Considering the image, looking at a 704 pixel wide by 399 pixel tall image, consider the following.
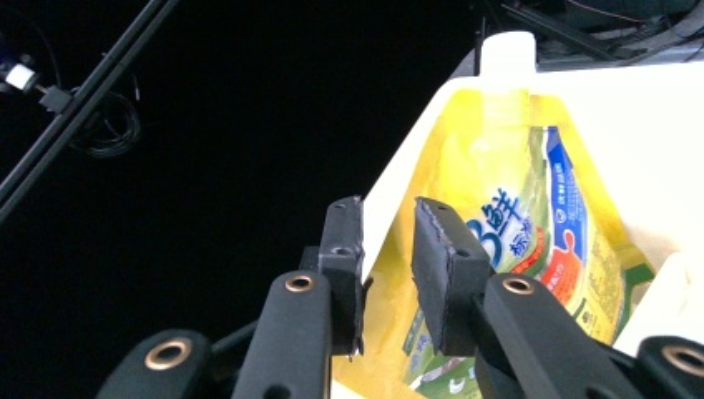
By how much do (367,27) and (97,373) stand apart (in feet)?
3.923

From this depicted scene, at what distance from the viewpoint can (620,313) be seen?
0.198 metres

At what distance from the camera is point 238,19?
0.873 m

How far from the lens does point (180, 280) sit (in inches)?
37.65

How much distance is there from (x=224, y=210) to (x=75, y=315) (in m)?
0.418

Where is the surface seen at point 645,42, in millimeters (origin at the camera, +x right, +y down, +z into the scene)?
(925, -495, 1131)

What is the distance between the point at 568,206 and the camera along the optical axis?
0.554 ft

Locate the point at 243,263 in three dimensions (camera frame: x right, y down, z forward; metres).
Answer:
(-0.311, 0.183, 1.032)

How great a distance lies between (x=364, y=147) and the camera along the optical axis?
3.833 ft

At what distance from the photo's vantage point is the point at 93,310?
34.18 inches

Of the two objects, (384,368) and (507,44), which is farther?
(507,44)

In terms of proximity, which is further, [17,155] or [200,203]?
[200,203]

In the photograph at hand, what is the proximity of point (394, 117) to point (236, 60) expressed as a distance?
0.538 metres

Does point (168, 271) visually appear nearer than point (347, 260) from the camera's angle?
No

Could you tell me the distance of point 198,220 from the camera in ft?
3.093

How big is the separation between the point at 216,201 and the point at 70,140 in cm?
33.7

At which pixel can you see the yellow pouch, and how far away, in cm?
[507,250], 14.6 cm

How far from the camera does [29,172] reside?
2.327 feet
